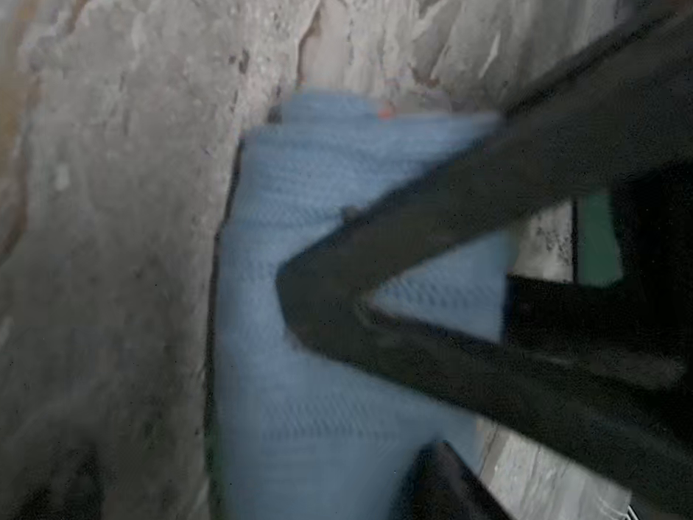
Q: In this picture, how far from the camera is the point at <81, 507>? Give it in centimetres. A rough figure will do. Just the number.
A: 8
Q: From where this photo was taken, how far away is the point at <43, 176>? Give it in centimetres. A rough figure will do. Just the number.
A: 7
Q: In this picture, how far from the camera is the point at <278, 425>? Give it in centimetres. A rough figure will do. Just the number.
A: 9
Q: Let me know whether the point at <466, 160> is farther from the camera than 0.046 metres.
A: Yes
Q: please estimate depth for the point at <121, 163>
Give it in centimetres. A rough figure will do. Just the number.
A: 8
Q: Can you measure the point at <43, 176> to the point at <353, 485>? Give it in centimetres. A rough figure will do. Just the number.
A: 7
